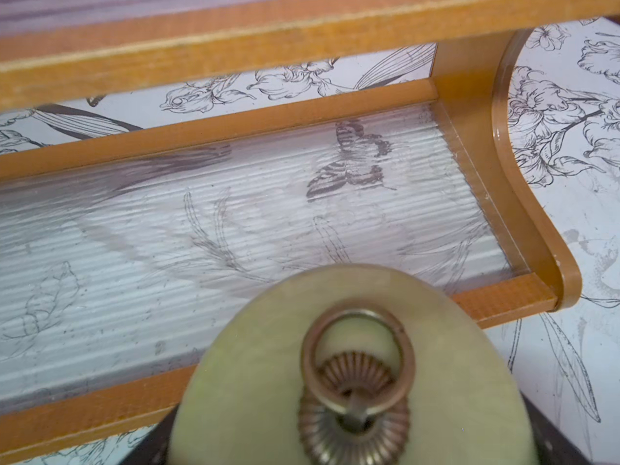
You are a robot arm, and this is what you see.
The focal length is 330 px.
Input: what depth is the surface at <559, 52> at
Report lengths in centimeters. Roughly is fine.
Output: Estimated at 30 centimeters.
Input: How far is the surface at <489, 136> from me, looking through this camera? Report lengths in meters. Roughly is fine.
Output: Looks like 0.20 meters.
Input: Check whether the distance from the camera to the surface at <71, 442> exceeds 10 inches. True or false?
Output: false
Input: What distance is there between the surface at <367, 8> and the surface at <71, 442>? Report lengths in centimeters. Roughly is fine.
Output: It comes to 22 centimeters.
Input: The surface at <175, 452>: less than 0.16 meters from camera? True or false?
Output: true
